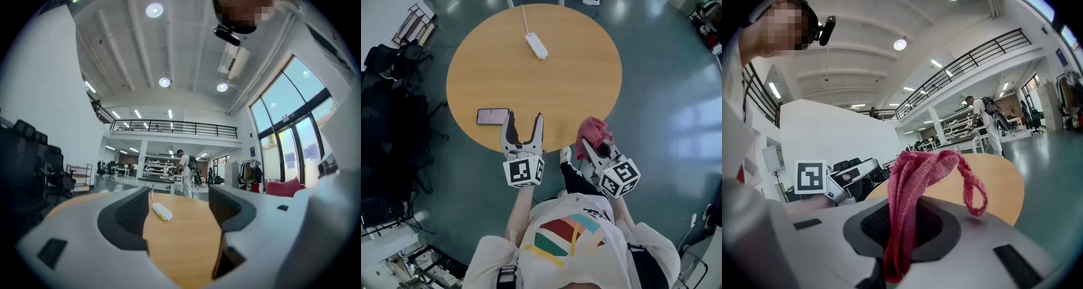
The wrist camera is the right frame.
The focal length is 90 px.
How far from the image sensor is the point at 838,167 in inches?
55.86

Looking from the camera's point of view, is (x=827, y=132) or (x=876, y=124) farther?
(x=876, y=124)

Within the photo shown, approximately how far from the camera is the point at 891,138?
341.9 cm

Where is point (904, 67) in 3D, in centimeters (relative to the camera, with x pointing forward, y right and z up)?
(393.7, 7.6, 398.9)

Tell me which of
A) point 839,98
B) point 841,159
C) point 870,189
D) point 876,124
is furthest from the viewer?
point 839,98

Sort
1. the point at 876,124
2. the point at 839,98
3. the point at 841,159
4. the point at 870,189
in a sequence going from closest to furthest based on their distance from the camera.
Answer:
1. the point at 870,189
2. the point at 841,159
3. the point at 876,124
4. the point at 839,98

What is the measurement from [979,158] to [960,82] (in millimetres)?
3339

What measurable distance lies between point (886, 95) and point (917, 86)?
2.377m

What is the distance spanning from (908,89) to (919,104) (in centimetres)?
288.4

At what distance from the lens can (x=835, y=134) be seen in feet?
6.921

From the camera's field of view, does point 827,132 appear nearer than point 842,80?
Yes

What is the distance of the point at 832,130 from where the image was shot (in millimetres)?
2086

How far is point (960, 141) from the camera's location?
1536 millimetres

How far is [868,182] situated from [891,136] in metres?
2.223

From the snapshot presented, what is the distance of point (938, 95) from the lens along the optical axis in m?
3.268

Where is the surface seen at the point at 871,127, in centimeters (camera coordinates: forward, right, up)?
(297.9, -103.2, 58.1)

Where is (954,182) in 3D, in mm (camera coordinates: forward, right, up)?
(453, 303, -217)

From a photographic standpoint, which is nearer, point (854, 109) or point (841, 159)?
point (841, 159)

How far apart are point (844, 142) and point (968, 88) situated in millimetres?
4617

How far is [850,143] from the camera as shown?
2.350 m

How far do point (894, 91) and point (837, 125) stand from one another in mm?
4116

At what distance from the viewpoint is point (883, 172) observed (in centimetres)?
224.2

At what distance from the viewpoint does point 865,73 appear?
145.58 inches
